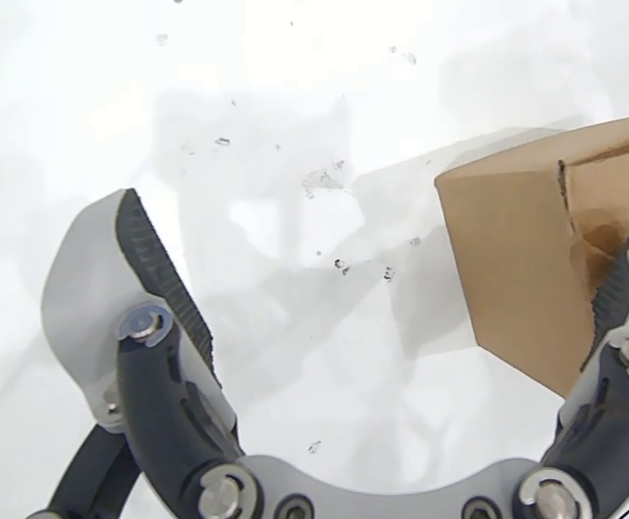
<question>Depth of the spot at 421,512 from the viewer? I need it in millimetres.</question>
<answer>59 mm</answer>
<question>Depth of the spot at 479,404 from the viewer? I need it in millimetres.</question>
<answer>205 mm</answer>
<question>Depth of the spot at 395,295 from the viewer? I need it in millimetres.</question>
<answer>189 mm</answer>
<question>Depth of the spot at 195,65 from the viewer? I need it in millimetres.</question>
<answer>160 mm</answer>
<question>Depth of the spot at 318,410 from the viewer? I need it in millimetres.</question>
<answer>190 mm</answer>
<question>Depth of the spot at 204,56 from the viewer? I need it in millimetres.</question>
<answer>160 mm</answer>
